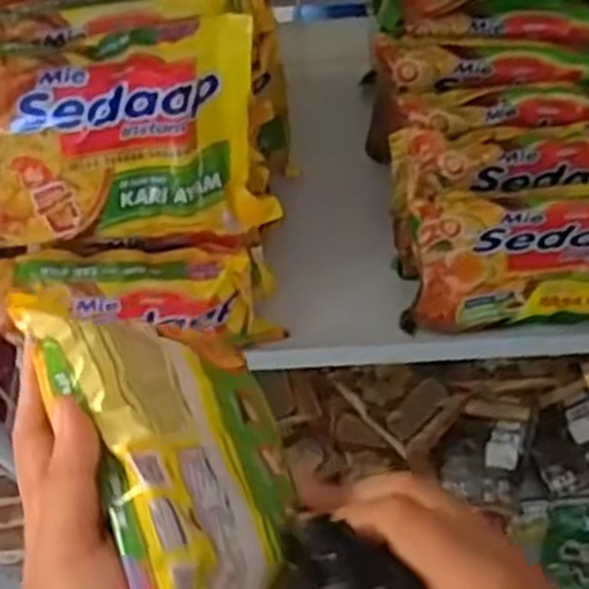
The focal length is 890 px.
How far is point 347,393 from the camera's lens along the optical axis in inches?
35.41

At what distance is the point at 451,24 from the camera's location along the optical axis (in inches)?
21.76

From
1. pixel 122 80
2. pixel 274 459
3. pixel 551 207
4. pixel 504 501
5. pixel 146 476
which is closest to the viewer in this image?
pixel 146 476

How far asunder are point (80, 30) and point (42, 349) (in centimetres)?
19.0

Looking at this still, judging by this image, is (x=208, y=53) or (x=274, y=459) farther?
(x=208, y=53)

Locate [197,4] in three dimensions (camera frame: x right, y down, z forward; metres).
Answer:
(-0.047, -0.140, 0.444)

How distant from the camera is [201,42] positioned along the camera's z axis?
1.420 feet

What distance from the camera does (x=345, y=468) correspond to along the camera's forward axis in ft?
2.946

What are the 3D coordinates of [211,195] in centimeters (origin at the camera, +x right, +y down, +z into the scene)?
(-4.3, -5.0, 46.3)

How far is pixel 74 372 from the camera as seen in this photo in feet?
1.052

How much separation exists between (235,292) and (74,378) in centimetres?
17.5

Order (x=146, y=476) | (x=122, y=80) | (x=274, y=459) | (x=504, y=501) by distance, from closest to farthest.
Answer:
1. (x=146, y=476)
2. (x=274, y=459)
3. (x=122, y=80)
4. (x=504, y=501)

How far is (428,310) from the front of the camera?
21.02 inches

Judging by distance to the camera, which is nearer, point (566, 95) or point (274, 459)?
point (274, 459)

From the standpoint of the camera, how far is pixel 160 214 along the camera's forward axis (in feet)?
1.523

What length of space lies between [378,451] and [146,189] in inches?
19.36

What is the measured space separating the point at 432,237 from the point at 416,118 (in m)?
0.074

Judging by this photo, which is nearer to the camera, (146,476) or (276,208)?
(146,476)

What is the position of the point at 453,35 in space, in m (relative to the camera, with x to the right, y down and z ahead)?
(0.097, -0.157, 0.553)

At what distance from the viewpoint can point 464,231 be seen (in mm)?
496

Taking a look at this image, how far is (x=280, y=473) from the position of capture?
358 millimetres

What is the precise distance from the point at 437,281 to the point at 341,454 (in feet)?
1.388

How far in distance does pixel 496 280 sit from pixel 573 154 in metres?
0.083
